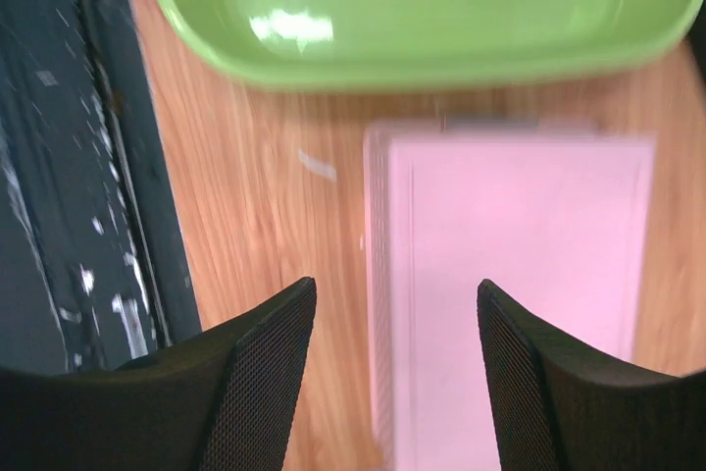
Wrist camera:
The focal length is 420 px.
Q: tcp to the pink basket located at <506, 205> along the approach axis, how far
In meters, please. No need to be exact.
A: 0.12 meters
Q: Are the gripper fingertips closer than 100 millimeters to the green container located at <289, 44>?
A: no
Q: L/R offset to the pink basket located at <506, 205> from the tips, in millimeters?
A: 69 millimeters right
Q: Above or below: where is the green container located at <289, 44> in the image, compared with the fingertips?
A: above
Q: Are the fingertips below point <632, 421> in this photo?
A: no
